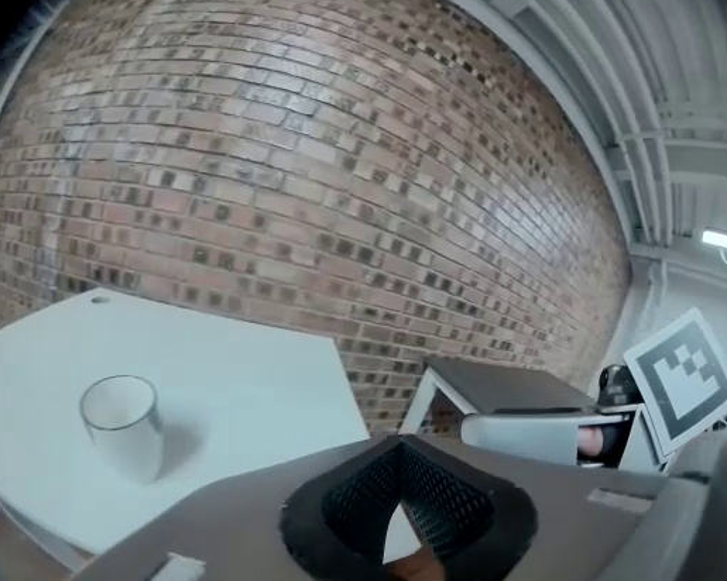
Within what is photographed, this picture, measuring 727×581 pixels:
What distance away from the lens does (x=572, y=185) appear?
87.3 centimetres

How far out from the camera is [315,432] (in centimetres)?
28.1

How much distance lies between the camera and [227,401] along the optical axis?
28.6 centimetres

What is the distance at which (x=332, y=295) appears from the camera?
2.180 feet

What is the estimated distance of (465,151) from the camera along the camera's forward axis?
67.7 cm

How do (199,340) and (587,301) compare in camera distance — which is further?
(587,301)

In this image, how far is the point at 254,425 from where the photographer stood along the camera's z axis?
10.19 inches

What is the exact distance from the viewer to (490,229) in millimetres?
771

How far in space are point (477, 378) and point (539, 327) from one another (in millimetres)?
714

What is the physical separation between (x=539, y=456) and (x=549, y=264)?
50.49 inches

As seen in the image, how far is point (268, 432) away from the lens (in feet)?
0.84

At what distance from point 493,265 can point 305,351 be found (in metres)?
0.80

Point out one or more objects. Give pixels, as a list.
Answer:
- cup (123, 425)

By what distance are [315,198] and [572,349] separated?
2136 mm

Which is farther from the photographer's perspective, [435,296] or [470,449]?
[435,296]

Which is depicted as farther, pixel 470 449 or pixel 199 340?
pixel 199 340

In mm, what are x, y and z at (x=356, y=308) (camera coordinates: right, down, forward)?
(-23, 57, 693)

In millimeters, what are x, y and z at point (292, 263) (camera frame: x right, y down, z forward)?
(-204, -81, 615)
